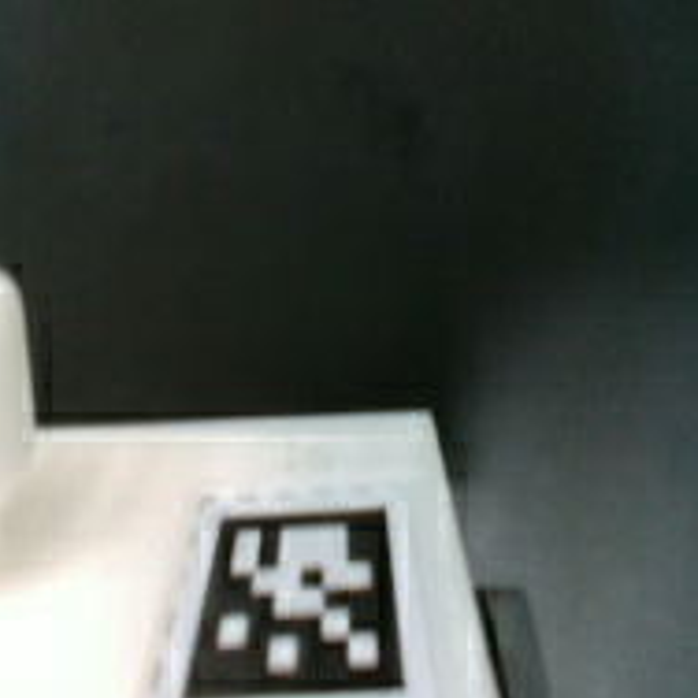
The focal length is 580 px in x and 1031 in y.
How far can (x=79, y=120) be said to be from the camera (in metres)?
0.089

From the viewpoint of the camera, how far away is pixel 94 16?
0.285 ft

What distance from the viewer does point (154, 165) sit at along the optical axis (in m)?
0.090

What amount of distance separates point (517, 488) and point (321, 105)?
0.159 ft

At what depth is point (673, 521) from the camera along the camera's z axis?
100 millimetres

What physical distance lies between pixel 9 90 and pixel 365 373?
59 millimetres

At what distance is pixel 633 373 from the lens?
9.6 cm

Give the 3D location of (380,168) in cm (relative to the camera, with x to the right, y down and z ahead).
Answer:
(0.5, -1.6, 9.0)

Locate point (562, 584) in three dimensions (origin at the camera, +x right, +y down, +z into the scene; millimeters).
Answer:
(37, 23, 102)

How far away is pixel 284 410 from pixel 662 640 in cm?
7.0

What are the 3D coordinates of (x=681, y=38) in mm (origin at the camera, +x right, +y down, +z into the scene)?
(50, -26, 87)

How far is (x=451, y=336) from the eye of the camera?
95 mm

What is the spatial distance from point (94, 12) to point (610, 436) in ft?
0.294

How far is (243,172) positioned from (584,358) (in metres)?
0.057

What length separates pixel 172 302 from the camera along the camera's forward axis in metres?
0.094

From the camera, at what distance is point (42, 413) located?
0.097 m

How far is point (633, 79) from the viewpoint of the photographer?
0.290 ft

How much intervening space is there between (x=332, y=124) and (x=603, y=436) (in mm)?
53
